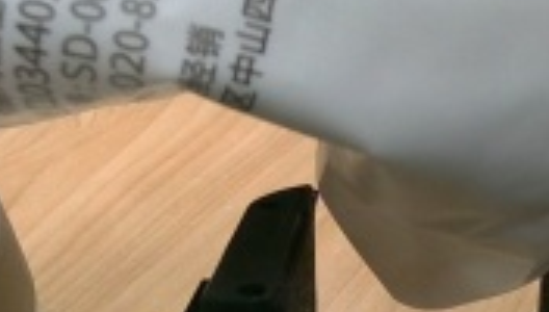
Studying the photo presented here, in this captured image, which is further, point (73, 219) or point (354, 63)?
point (73, 219)

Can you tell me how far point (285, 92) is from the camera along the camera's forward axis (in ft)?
0.233

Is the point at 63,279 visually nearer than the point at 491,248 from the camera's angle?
No

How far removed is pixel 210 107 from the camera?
0.337 metres

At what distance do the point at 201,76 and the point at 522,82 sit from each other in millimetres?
31

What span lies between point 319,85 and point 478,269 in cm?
2.8

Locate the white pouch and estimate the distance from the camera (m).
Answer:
[360,32], 0.069 m

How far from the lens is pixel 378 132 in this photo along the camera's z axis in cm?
6.8

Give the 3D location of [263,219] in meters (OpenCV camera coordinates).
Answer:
(-0.001, 0.009, 0.091)

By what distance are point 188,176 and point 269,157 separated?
0.114 ft

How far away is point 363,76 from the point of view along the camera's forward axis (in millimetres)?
70

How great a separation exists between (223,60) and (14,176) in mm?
246

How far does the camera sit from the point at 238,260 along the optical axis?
80 mm

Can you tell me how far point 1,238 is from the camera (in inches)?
3.99

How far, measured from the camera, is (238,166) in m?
0.288

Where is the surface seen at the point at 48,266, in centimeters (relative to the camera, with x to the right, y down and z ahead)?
(-7.6, 3.8, 24.0)

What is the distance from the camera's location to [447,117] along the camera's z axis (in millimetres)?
61
